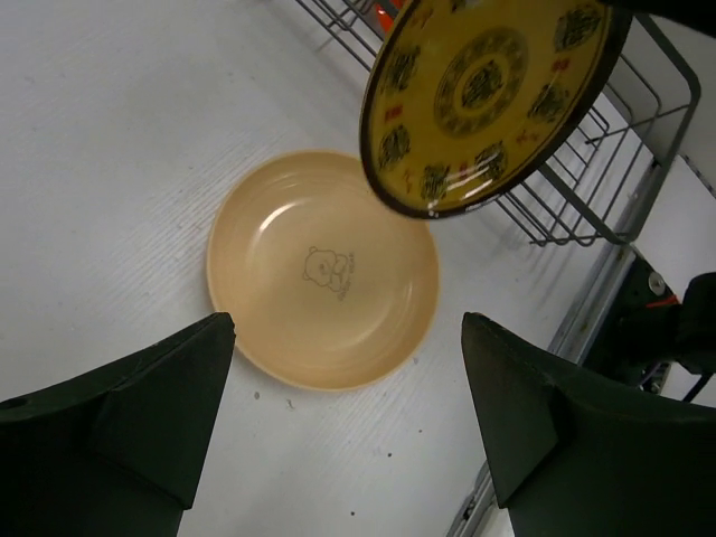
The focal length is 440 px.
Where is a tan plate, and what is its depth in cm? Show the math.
Location: (324, 276)
Opposite edges: (232, 191), (406, 357)
Size in the image = sqrt((406 - 232)^2 + (357 - 191)^2) = 240 px
Actual size: about 19.6 cm
Depth = focal length * actual size / size in the image = 440 * 19.6 / 240 = 35.9 cm
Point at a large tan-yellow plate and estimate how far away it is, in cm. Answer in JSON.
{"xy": [481, 86], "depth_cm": 21.4}
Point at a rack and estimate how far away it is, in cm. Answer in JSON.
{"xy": [573, 201], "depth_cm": 35.6}
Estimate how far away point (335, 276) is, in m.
0.376
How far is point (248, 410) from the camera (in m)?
0.334
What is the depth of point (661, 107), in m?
0.546
